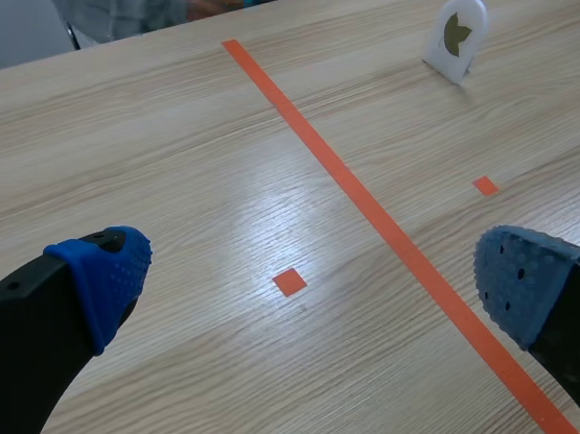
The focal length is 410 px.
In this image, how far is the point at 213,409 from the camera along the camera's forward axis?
0.855ft

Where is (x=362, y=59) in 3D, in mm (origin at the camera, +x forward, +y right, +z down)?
(466, 81, -176)

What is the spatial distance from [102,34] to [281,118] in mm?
422

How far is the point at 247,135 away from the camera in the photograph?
0.40 metres

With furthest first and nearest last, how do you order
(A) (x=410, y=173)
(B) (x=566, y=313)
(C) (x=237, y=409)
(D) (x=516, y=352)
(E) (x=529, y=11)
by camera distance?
(E) (x=529, y=11) → (A) (x=410, y=173) → (D) (x=516, y=352) → (C) (x=237, y=409) → (B) (x=566, y=313)

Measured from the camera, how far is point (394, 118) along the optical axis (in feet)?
1.37

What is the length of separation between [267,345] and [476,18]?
0.39 metres

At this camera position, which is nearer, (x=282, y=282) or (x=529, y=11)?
(x=282, y=282)

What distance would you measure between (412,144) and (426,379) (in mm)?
218

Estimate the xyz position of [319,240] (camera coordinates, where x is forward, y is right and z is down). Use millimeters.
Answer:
(335, 24, 19)

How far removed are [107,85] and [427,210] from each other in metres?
0.35

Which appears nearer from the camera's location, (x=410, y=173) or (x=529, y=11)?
(x=410, y=173)

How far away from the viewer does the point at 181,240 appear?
0.33 meters

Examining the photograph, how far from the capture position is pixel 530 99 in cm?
44.6

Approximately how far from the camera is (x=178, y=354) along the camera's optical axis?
10.97 inches

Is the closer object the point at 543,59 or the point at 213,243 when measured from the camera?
the point at 213,243

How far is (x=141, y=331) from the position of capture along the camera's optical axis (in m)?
0.29

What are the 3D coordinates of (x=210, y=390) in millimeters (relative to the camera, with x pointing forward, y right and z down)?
(267, -53, 115)

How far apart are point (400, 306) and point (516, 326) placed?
0.22 metres

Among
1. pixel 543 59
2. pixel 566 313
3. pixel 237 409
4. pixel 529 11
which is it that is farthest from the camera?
pixel 529 11

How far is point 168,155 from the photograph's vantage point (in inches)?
14.87

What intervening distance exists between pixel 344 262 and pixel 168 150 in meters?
0.19

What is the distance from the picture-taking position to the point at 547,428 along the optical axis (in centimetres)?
26.4
